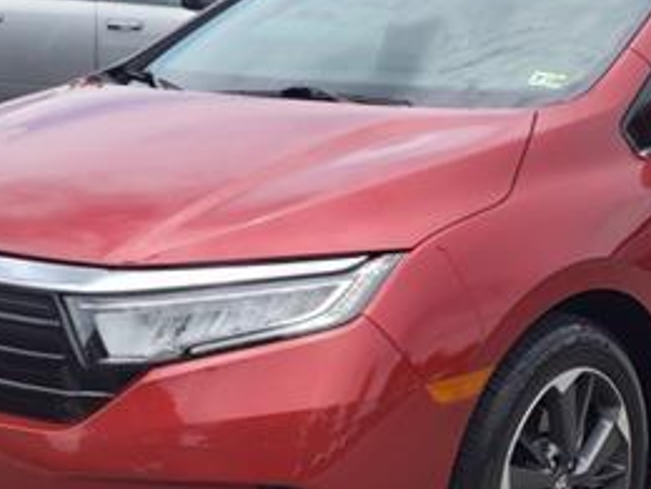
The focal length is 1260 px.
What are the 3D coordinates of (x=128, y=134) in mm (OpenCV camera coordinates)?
(-432, -243, 2808)

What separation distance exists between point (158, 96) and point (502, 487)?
51.9 inches

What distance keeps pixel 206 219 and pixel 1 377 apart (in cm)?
47

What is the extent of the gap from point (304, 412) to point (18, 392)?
0.54 metres

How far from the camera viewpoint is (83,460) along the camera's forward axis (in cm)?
222

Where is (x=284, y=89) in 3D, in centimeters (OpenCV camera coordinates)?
(-10, -38, 313)

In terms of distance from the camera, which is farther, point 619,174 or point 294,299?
point 619,174

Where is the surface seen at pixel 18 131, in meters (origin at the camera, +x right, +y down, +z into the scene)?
(-0.71, -0.26, 2.97)

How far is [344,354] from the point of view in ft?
7.10

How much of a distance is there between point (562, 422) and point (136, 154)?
41.3 inches

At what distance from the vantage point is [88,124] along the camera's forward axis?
9.65 feet

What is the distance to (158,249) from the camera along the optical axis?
228 centimetres

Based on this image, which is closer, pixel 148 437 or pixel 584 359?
pixel 148 437

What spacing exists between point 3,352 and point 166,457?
1.24ft

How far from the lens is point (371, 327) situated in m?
2.19

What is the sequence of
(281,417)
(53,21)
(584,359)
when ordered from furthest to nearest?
(53,21) > (584,359) > (281,417)

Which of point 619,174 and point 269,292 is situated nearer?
point 269,292

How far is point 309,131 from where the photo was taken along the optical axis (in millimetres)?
2688

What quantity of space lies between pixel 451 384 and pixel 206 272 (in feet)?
1.60

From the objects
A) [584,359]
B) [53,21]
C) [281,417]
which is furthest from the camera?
[53,21]

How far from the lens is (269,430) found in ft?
7.04

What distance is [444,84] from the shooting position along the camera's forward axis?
9.73 feet

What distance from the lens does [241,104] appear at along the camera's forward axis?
2974 mm
